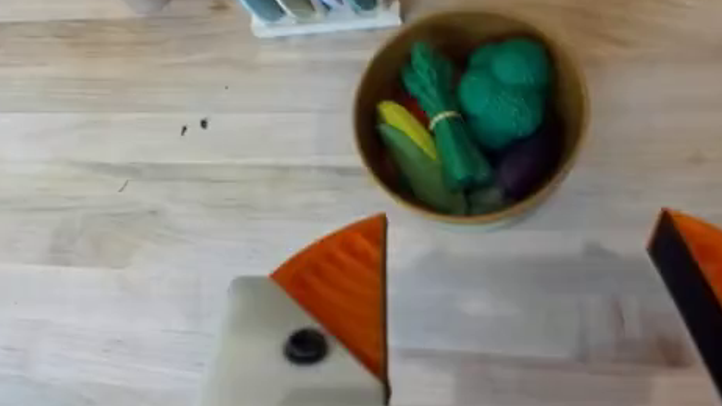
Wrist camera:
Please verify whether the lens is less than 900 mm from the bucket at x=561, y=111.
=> yep
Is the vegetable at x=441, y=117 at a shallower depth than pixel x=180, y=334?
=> yep
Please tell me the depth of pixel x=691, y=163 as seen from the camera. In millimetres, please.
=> 392 mm
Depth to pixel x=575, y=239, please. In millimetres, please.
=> 399 mm
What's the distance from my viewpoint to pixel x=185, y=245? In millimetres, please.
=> 473 mm
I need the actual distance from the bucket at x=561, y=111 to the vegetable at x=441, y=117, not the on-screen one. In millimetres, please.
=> 75 mm
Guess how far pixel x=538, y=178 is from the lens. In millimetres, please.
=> 355 mm
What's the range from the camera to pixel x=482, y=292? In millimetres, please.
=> 407 mm
